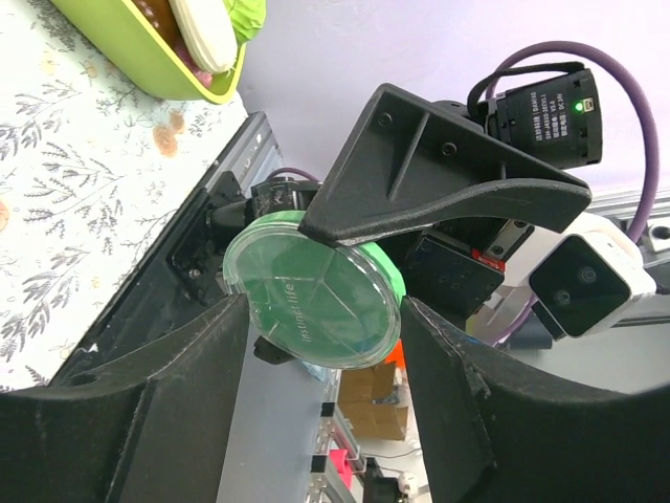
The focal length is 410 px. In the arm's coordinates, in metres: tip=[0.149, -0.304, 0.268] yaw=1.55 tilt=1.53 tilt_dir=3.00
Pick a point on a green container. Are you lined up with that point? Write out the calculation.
Green container: at (115, 25)
Spot straight below the gripper: (323, 304)
Offset right in the picture ~ -0.012 m
Offset up in the picture ~ 0.285 m
Picture right, in the arm's axes = (cos(yaw), sin(yaw)) = (cos(1.55), sin(1.55)) = (0.021, 1.000)
Picture up, in the arm's axes = (-sin(yaw), cos(yaw)) = (-1.000, 0.021)
Move = offset right * picture right + offset up * picture up = -0.012 * (0.021, 1.000) + 0.285 * (-1.000, 0.021) = (-0.285, -0.006) m
Goal = tip + move = (0.149, -0.304) + (-0.285, -0.006) = (-0.136, -0.310) m
Distance to move = sqrt((-0.285)**2 + (-0.006)**2) = 0.285 m
Lined up (within 0.02 m)? 0.285 >= 0.02, so no
